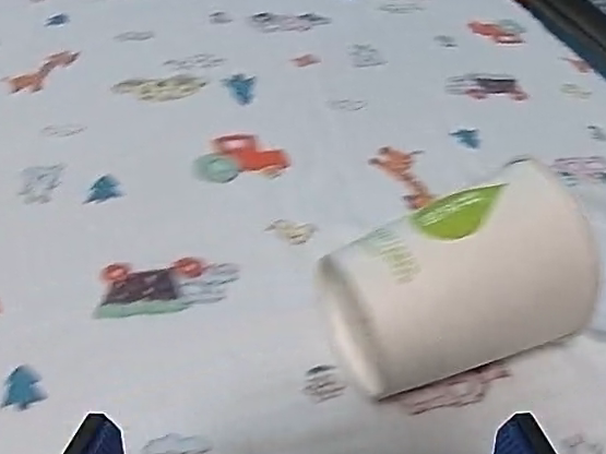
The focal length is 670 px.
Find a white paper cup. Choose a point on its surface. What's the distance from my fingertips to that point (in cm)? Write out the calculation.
Where the fingertips would meet: pixel (302, 429), depth ≈ 13.1 cm
White paper cup: pixel (497, 272), depth ≈ 20.9 cm
Forward = object depth - fingertip depth = 20.9 - 13.1 = 7.8 cm
Right of the fingertips ≈ 6.2 cm
Down from the fingertips ≈ -2.9 cm
Total distance = sqrt(forward^2 + right^2 + down^2) = sqrt(7.8^2 + 6.2^2 + (-2.9)^2) = 10.4 cm
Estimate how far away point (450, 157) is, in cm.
34.8
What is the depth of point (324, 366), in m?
0.250
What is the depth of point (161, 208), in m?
0.300
